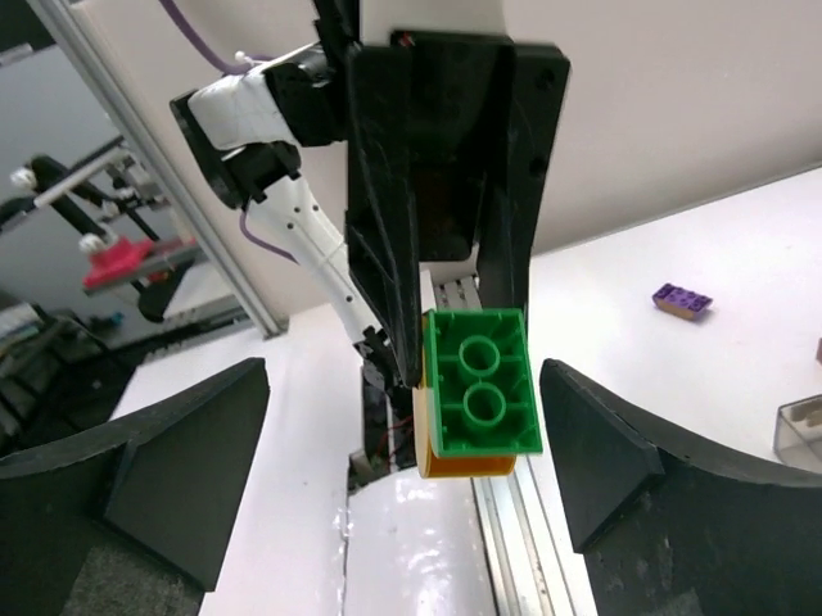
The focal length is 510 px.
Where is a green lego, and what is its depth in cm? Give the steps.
Position in the image: (478, 366)
Opposite edges: (477, 311), (487, 454)
Apparent span = sqrt((487 - 477)**2 + (454 - 311)**2) = 143 px
Physical span ~ 4.5 cm
Depth = focal length * physical span / apparent span = 510 * 4.5 / 143 = 16.0 cm
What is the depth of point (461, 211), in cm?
23.1
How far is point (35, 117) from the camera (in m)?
2.009
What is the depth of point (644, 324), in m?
0.648
